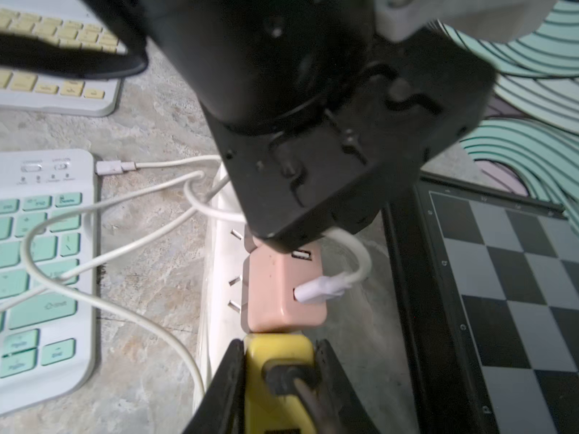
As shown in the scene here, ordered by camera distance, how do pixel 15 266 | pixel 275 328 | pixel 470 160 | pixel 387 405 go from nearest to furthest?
1. pixel 275 328
2. pixel 15 266
3. pixel 387 405
4. pixel 470 160

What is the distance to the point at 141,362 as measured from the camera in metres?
0.13

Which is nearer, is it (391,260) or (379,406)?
(379,406)

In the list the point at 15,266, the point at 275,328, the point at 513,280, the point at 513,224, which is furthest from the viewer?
the point at 513,224

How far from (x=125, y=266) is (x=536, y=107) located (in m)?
0.44

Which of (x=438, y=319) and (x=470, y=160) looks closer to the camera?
(x=438, y=319)

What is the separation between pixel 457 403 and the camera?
0.478ft

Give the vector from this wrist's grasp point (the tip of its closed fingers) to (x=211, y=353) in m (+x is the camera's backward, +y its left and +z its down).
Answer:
(-0.026, 0.034, 0.014)

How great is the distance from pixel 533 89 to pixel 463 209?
0.676 feet

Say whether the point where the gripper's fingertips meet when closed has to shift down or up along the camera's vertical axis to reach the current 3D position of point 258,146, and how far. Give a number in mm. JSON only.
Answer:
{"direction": "up", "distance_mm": 68}

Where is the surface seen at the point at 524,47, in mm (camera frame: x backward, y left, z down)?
(-294, -268, -182)

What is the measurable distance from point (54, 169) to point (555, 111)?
482mm

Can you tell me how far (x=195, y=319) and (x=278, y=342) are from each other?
91 millimetres

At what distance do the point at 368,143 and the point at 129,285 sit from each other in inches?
6.25

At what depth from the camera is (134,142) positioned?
0.19m

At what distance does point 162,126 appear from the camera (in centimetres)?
20.6

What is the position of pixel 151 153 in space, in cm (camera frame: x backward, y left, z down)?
(-19.1, 11.3, -4.8)

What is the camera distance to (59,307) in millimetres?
131

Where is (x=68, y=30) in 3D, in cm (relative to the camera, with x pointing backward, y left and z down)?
(-22.0, 21.3, -16.7)

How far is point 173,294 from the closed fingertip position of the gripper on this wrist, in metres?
0.09

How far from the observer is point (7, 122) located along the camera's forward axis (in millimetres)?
167

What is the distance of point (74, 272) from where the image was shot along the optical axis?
139 millimetres

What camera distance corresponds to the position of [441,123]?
0.06 m

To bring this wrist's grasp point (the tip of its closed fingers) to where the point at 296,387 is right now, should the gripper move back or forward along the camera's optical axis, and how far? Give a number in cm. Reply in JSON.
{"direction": "back", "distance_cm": 2.5}

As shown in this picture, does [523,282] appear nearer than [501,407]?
No

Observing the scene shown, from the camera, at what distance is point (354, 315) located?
0.602 feet

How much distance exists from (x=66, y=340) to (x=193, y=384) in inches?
2.84
